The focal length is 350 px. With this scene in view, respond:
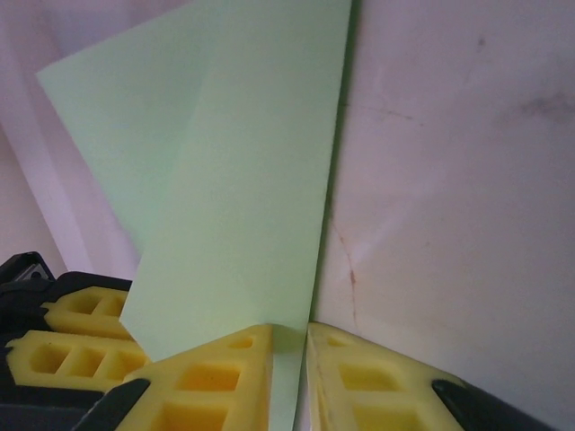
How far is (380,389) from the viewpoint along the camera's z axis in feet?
0.236

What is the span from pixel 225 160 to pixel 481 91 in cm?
5.3

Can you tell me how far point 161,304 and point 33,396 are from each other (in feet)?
0.131

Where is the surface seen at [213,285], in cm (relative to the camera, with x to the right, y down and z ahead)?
(-2.0, 1.9, 9.8)

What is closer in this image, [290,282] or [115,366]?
[290,282]

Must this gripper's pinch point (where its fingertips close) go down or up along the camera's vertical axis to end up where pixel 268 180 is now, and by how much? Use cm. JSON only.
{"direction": "up", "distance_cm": 4.1}

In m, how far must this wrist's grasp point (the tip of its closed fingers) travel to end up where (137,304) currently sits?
0.053

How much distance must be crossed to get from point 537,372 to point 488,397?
0.012 meters

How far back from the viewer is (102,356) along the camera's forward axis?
11.3 centimetres

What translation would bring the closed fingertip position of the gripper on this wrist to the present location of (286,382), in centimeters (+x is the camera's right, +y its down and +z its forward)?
(-0.1, 1.5, 0.9)

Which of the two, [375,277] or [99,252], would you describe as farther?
[99,252]

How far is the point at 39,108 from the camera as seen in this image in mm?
265

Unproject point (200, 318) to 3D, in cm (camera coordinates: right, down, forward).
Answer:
(-2.5, 3.1, 10.5)

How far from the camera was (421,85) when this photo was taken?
4.9 centimetres

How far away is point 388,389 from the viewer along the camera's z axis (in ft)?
0.231

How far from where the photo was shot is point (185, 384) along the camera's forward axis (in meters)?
0.068

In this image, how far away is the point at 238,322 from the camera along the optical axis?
0.325 ft

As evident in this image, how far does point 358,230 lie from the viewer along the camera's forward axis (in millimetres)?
68

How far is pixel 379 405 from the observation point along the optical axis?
0.058m

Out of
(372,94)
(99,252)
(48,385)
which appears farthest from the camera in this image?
(99,252)

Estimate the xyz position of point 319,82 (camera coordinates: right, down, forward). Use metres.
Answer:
(0.006, -0.023, 0.060)

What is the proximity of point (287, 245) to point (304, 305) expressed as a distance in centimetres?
1.7

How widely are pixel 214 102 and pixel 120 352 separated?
0.086m

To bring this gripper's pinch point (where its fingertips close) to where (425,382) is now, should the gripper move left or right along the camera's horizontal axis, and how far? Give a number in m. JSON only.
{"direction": "right", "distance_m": 0.024}

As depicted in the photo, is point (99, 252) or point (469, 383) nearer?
point (469, 383)

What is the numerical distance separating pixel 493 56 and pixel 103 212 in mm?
237

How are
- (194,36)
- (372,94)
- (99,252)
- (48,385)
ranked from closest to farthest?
(372,94) → (194,36) → (48,385) → (99,252)
